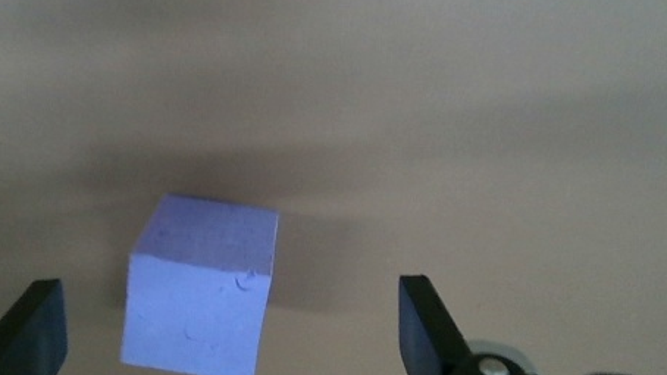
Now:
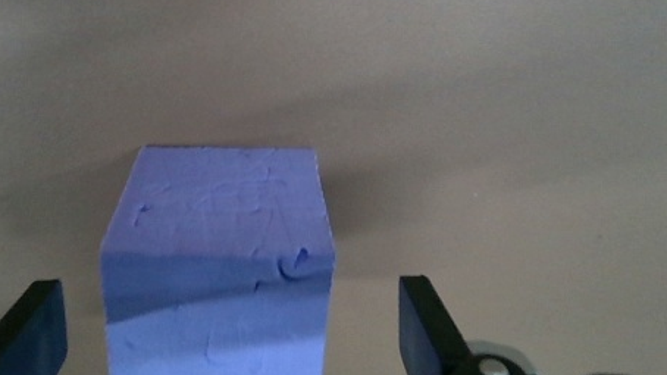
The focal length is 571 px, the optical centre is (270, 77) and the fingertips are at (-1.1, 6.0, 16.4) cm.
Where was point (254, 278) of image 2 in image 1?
[220, 285]
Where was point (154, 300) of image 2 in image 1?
[159, 290]
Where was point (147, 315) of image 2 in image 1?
[153, 299]
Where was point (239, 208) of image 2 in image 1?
[219, 242]
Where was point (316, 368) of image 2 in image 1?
[253, 351]
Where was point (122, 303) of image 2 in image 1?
[139, 289]
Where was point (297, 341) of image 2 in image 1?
[242, 331]
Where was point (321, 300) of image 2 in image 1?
[258, 305]
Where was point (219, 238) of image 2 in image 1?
[203, 258]
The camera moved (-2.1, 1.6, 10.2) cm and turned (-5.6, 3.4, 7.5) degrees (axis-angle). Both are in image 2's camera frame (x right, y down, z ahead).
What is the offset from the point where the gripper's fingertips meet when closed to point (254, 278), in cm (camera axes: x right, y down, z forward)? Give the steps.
In image 1: (220, 285)
Lens distortion: small
With the camera's turn undone = (220, 285) rotated by (5.6, -3.4, -7.5) degrees = (211, 232)
Shift in y = 232 - 278 = -46 px
Pixels from centre = 232 - 77 = 155 px
Depth = (focal length * move down - pixels from centre * move ahead) / shift = (571 * 1.6 - 155 * 10.2) / (-46) = (913.6 - 1581) / (-46) = -667.4 / (-46) = 14.5 cm
Right of the camera = (x - centre x) * depth / focal length = (254 - 270) * 14.5 / 571 = -0.4 cm
Down from the camera = (y - centre y) * depth / focal length = (278 - 77) * 14.5 / 571 = 5.1 cm
Offset = (right, down, depth) - fingertips = (-0.4, 5.1, 14.5) - (-1.1, 6.0, 16.4) = (0.7, -0.9, -1.9) cm
Is that point where the fingertips would close? maybe
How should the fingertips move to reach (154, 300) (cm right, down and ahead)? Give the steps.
In image 1: (159, 290)
Lens distortion: small
With the camera's turn undone = (159, 290) rotated by (5.6, -3.4, -7.5) degrees = (152, 245)
Shift in y = 245 - 300 = -55 px
Pixels from centre = 245 - 77 = 168 px
Depth = (focal length * move down - pixels from centre * move ahead) / shift = (571 * 1.6 - 168 * 10.2) / (-55) = (913.6 - 1713.6) / (-55) = -800 / (-55) = 14.5 cm
Right of the camera = (x - centre x) * depth / focal length = (154 - 270) * 14.5 / 571 = -2.9 cm
Down from the camera = (y - centre y) * depth / focal length = (300 - 77) * 14.5 / 571 = 5.7 cm
Offset = (right, down, depth) - fingertips = (-2.9, 5.7, 14.5) - (-1.1, 6.0, 16.4) = (-1.8, -0.3, -1.9) cm
Is that point where the fingertips would close? yes
